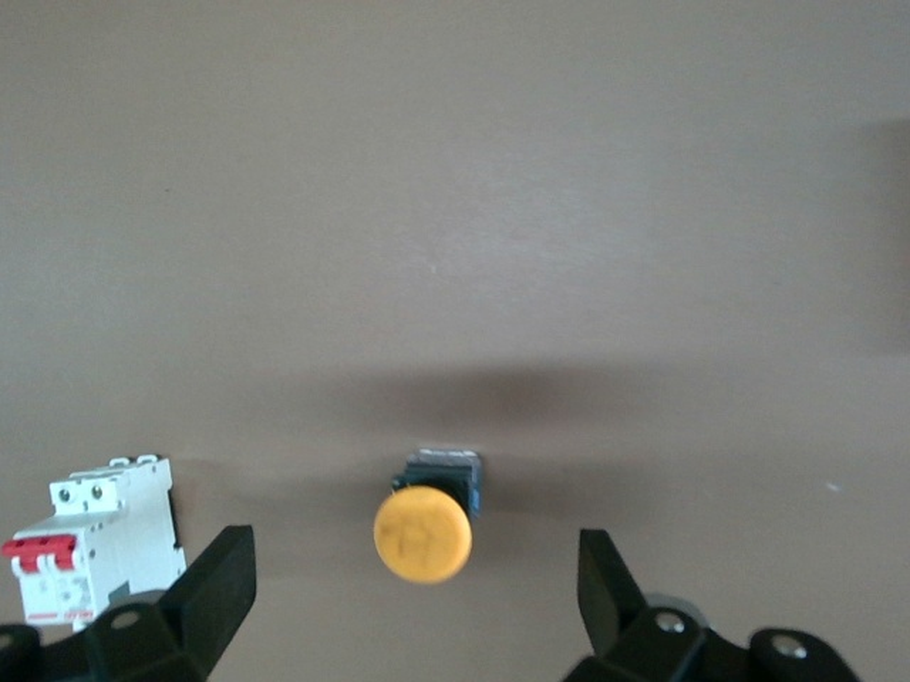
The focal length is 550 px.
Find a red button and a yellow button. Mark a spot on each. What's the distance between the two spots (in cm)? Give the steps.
Red button: pixel (61, 546), depth ≈ 24.5 cm
Yellow button: pixel (421, 529), depth ≈ 21.8 cm
Gap in the image plane ≈ 16.5 cm
Depth gap = 24.5 - 21.8 = 2.7 cm
Straight-line distance = √(gap in the image plane² + depth gap²) = √(16.5² + 2.7²) = 16.7 cm
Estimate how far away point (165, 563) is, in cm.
29.9
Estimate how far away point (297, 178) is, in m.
0.291
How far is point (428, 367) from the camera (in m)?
0.291
